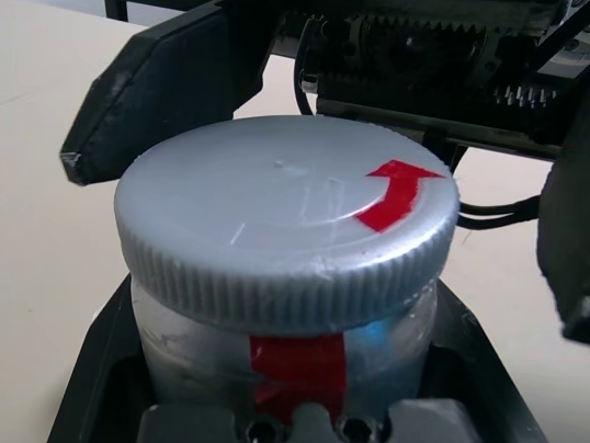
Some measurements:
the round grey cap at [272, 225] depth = 6.7 cm
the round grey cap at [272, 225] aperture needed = 5.4 cm
